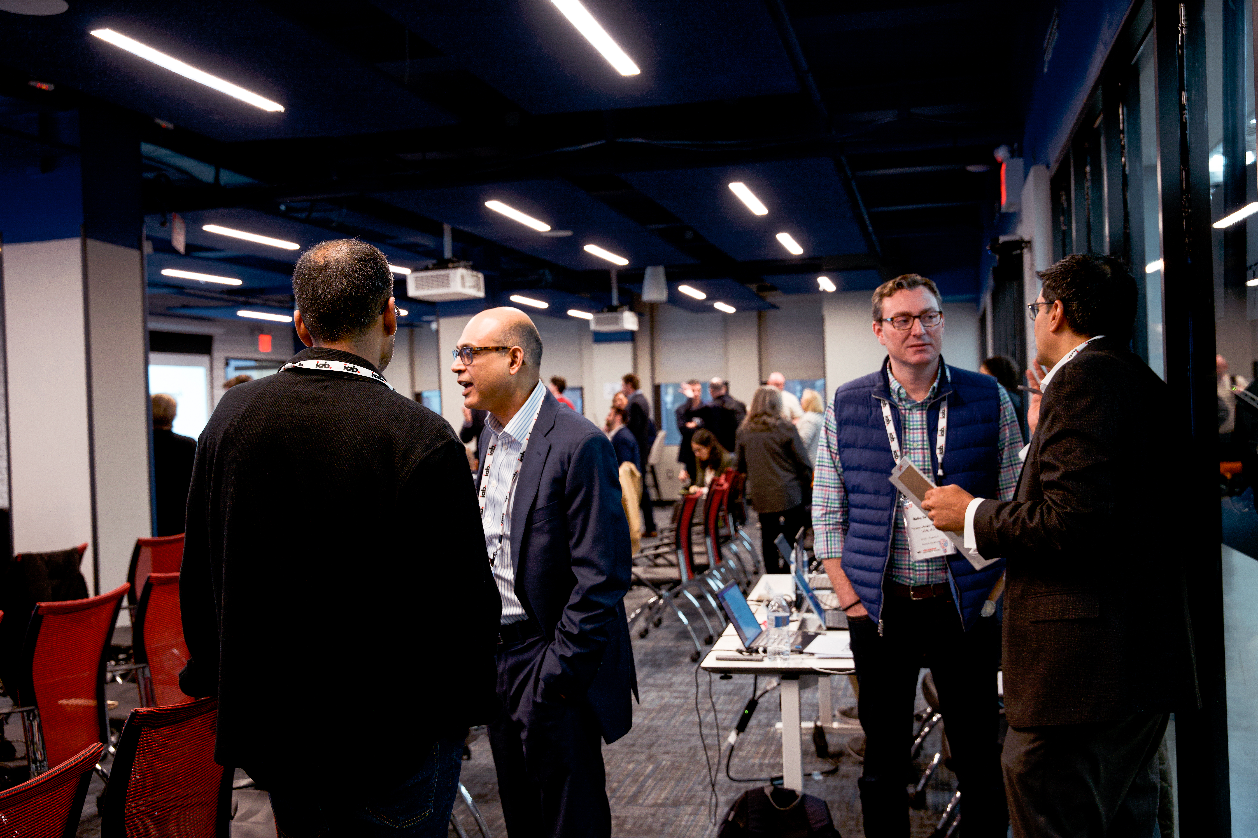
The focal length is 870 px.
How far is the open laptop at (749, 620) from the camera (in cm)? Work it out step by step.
Edges: (716, 596), (804, 649)
True span ≈ 35.1 cm
Apparent span = √((804 - 716)² + (649 - 596)²) = 103 px
Distance = focal length × true span / apparent span = 870 × 35.1 / 103 = 296.5 cm
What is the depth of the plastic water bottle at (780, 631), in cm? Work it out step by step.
Edges: (778, 593), (778, 661)
True span ≈ 23.5 cm
Apparent span = 661 - 593 = 68 px
Distance = focal length × true span / apparent span = 870 × 23.5 / 68 = 300.7 cm
